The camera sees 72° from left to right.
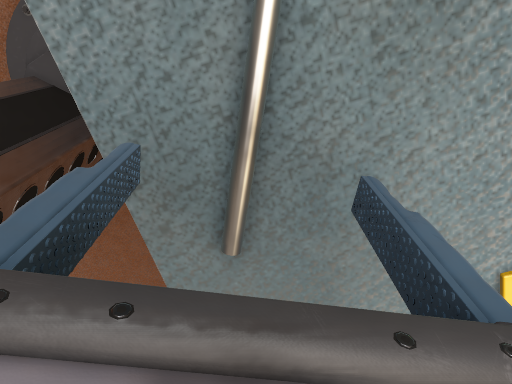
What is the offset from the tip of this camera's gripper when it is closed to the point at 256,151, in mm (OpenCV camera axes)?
(4, -19, 25)

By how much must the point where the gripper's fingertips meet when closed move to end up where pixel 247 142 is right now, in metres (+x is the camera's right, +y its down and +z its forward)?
(-0.002, -0.024, 0.018)

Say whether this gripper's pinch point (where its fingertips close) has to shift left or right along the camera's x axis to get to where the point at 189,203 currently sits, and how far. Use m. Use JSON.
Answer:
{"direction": "left", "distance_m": 0.046}

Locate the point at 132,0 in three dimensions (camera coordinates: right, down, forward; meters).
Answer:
(-0.073, -0.113, 0.206)

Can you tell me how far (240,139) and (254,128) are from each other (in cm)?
1.2

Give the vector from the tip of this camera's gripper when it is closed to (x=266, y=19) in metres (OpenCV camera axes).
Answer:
(0.009, -0.090, -0.011)

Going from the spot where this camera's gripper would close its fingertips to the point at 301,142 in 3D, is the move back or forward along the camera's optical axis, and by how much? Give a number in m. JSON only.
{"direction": "forward", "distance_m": 0.035}

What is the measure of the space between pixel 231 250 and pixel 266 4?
0.535 feet

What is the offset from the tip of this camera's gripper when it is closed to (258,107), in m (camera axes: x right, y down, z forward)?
(0.005, -0.045, 0.010)

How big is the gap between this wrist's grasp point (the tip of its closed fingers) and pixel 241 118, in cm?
4.2

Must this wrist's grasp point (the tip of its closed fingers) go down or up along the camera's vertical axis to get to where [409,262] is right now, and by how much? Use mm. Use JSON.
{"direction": "down", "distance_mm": 36}

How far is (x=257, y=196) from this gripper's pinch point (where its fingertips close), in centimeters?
5.2

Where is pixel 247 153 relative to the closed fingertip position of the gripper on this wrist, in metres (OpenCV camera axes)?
(-0.002, -0.017, 0.021)

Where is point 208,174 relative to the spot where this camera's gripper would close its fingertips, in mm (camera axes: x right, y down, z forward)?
(-31, -5, 43)

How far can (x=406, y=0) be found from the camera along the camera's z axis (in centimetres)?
20.9

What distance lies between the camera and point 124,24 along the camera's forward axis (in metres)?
0.211

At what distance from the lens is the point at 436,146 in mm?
246

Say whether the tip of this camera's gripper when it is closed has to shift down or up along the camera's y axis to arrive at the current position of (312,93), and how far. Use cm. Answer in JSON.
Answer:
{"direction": "up", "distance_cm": 5.7}

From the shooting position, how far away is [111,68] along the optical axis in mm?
221
